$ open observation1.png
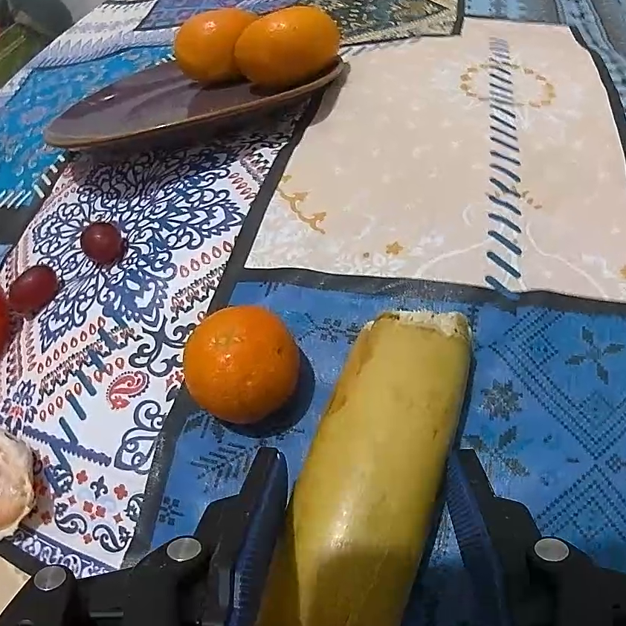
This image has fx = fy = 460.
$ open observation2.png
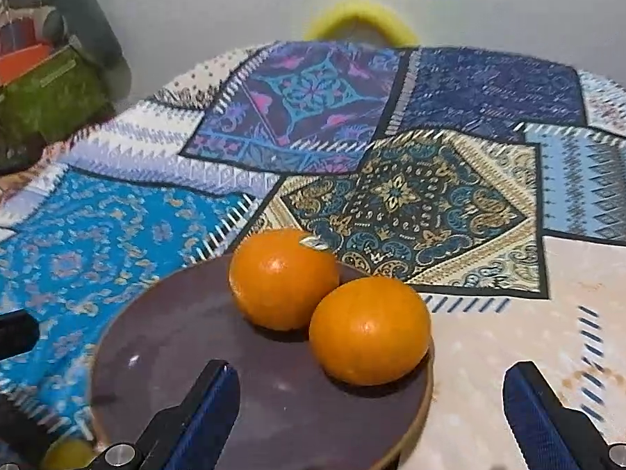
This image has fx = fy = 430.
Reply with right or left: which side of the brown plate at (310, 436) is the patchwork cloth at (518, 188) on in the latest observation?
right

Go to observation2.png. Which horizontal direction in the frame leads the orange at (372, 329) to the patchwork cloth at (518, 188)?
right

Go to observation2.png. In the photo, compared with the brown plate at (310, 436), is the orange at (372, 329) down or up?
up

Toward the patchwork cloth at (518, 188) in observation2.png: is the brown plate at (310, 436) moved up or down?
up

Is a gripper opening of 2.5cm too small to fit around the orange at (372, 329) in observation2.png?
yes

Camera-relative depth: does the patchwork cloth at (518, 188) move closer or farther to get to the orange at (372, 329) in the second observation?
closer

